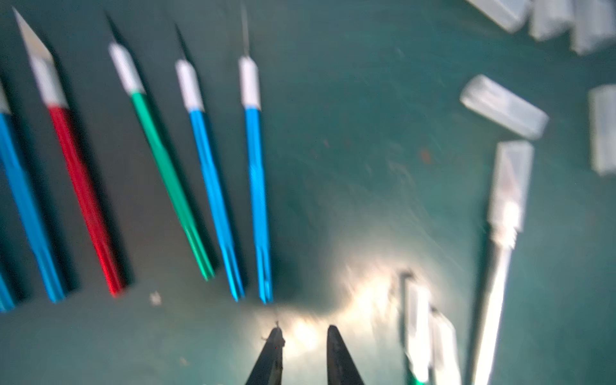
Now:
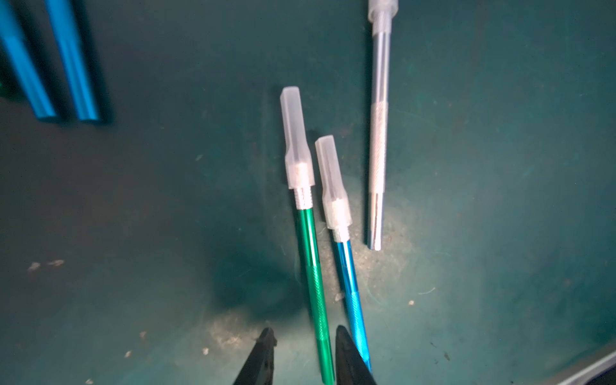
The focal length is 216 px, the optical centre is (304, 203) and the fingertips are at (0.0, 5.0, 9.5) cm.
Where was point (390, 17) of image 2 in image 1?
[515, 232]
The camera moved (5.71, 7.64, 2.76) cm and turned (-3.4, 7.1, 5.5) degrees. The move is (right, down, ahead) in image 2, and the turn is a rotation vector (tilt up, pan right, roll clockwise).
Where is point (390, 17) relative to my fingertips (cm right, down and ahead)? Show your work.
In image 1: (515, 232)
Lens distortion: small
Without the rotation = (515, 232) rotated by (3.4, -7.1, -5.5) degrees = (469, 200)
Parallax in y = 200 - 17 = 183 px
Pixels from centre = 200 - 203 = -3 px
Depth = (focal length * move down - pixels from centre * move ahead) / parallax = (216 * 7.64 - (-3) * 2.76) / 183 = (1650.24 - (-8.28)) / 183 = 1658.52 / 183 = 9.1 cm
Right of the camera: about 3.6 cm
Down from the camera: about -7.3 cm
From the fingertips = (right, down, depth) - fingertips = (3.6, -7.3, 9.1) - (0.0, 5.0, 9.5) = (3.6, -12.3, -0.4) cm
Would the fingertips close on that exact spot? no
